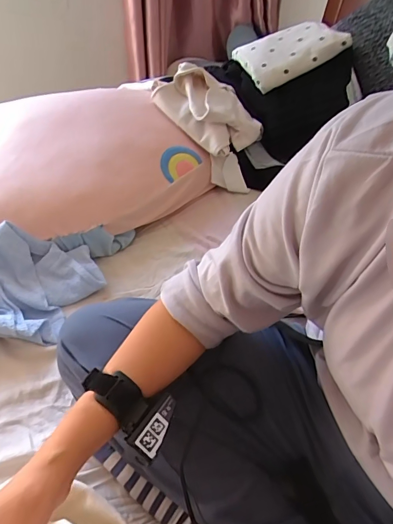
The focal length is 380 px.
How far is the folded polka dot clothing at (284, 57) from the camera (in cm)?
86.2
